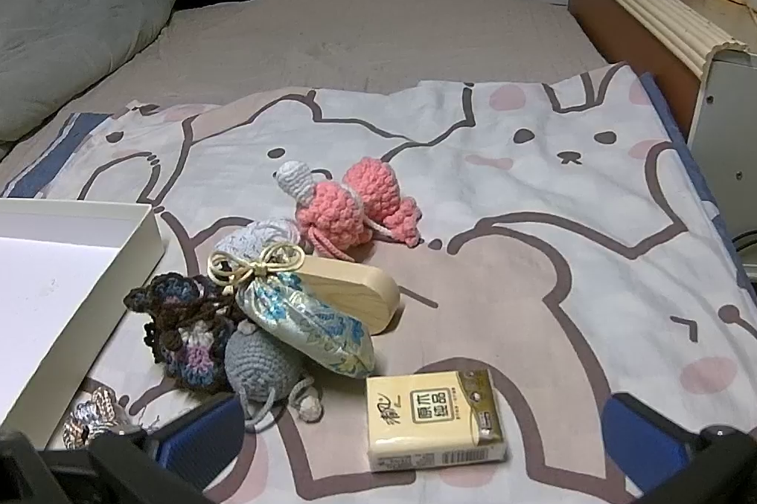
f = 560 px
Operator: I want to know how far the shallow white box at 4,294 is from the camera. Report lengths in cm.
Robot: 40.5 cm
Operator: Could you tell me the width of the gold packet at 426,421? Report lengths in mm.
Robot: 71 mm
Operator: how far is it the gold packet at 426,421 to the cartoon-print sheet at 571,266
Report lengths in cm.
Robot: 18.5 cm
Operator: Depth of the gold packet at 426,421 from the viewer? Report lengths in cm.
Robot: 29.1 cm
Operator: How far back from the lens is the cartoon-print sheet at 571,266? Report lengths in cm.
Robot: 41.5 cm
